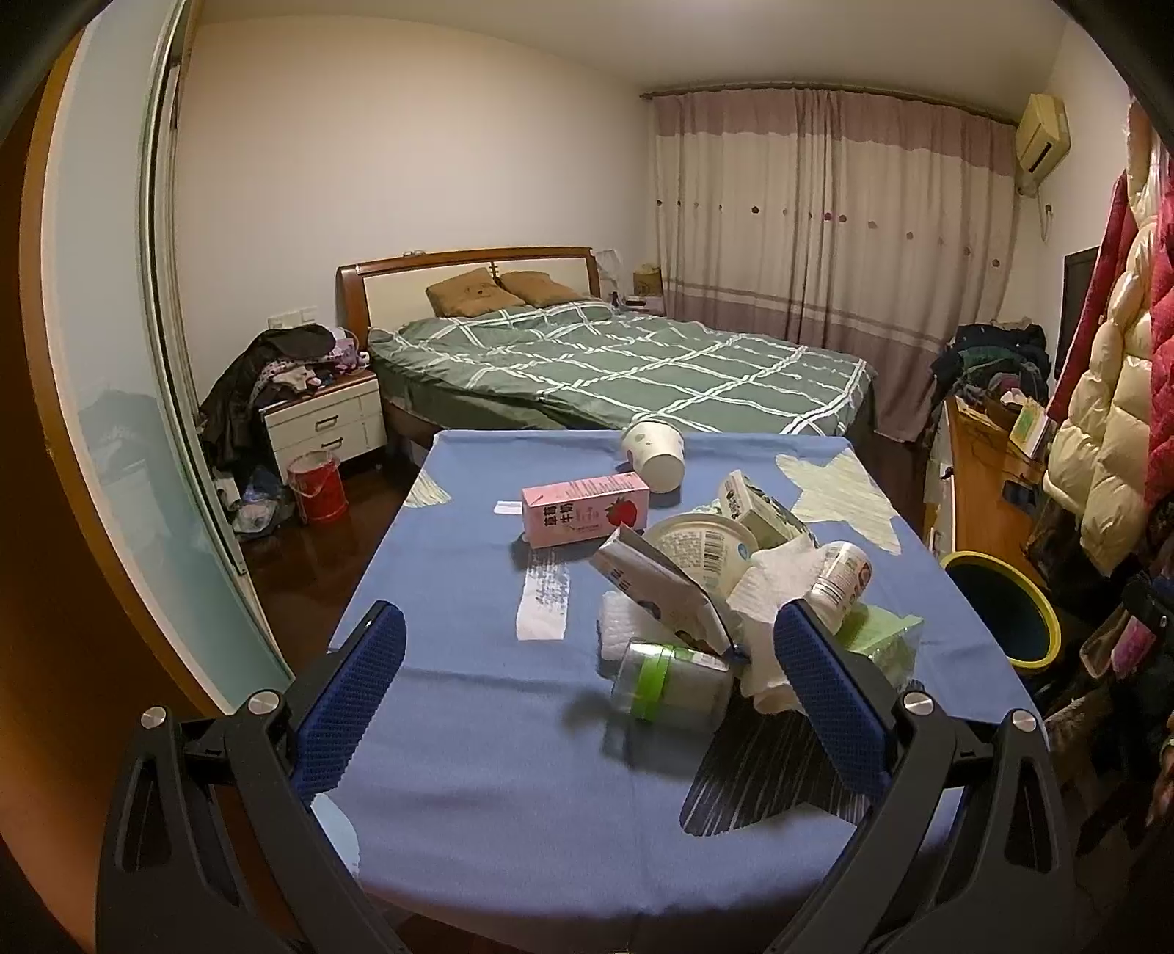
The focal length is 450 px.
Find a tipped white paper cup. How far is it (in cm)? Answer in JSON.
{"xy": [654, 456], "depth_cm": 52.1}
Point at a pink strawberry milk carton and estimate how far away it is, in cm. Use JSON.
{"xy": [585, 509], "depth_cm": 44.3}
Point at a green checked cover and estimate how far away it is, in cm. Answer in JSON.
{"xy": [624, 366], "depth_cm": 173.6}
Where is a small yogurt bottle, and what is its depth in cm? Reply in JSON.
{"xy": [843, 573], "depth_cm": 29.0}
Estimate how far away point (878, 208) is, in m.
2.153
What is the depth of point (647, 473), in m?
0.529
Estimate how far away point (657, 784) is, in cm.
23.4
